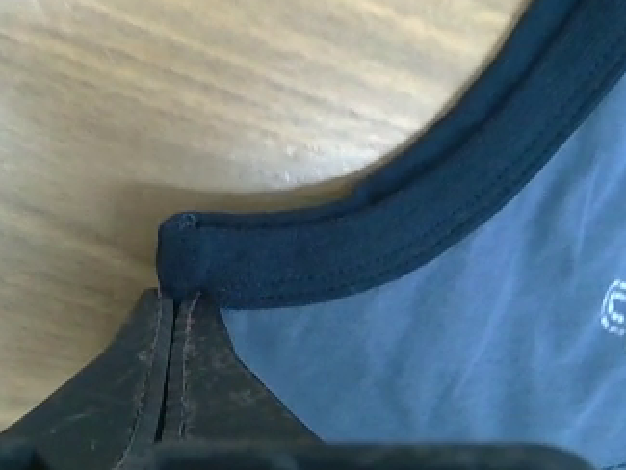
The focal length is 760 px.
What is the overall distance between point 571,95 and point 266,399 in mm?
124

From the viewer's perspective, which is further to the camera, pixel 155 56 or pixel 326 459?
pixel 155 56

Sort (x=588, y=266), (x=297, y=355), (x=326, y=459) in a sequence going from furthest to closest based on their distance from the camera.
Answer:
(x=588, y=266) > (x=297, y=355) > (x=326, y=459)

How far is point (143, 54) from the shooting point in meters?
0.153

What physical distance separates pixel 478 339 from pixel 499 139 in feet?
0.161

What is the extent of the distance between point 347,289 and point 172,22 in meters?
0.071

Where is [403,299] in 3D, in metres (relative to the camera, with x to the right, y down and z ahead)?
(0.021, 0.015, 0.183)

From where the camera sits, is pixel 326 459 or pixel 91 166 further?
pixel 91 166

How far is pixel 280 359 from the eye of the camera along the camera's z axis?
17.5 centimetres

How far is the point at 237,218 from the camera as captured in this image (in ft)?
0.541

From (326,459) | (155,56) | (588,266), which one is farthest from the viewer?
(588,266)

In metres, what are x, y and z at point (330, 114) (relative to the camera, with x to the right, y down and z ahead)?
(0.003, -0.027, 0.168)

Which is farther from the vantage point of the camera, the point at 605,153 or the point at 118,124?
the point at 605,153

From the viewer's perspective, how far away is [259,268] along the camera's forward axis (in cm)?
16.7

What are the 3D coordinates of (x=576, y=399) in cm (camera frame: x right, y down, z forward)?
(6.7, 4.2, 20.4)

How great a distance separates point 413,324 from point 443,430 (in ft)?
0.096

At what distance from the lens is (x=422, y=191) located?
0.578ft

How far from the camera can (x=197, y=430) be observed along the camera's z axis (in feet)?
0.259

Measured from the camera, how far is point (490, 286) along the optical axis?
0.190 meters

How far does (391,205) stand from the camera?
17.4 cm

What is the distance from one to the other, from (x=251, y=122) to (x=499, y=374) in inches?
3.54

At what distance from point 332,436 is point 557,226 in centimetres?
7.5

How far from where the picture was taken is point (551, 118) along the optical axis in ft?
0.600
